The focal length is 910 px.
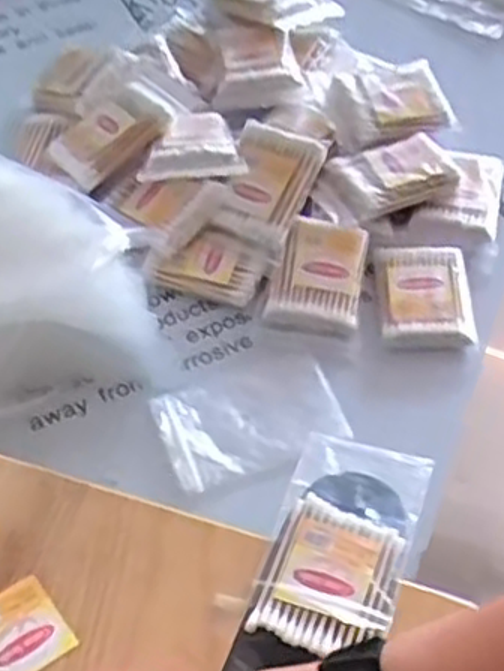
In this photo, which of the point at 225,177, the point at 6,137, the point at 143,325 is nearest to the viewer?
the point at 143,325

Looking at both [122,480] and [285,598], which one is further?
[122,480]

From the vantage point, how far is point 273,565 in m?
0.42

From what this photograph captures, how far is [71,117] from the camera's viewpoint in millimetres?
664

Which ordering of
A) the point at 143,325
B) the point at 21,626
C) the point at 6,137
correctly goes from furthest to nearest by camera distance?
1. the point at 6,137
2. the point at 143,325
3. the point at 21,626

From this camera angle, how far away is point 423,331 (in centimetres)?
56.1

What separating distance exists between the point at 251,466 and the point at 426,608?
0.15 meters

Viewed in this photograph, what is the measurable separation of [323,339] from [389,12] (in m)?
0.35

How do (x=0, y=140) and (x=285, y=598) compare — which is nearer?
(x=285, y=598)

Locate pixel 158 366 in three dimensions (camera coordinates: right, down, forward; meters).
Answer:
(-0.053, 0.018, 0.526)

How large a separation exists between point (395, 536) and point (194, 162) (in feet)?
0.91

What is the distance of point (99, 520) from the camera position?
439 millimetres

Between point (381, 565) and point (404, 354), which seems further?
point (404, 354)

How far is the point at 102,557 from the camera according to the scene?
0.43 meters

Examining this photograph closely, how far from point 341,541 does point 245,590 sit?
0.05 m

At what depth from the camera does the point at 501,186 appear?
0.65m

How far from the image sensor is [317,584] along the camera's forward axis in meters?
0.41

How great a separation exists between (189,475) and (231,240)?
167 millimetres

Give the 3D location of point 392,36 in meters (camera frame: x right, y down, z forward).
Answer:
(0.116, -0.242, 0.780)

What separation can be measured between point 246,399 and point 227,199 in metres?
0.13

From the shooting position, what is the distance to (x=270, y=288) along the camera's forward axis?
22.95 inches

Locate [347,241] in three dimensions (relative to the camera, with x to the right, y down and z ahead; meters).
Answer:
(0.062, -0.059, 0.594)

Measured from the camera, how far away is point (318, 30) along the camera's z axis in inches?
27.68
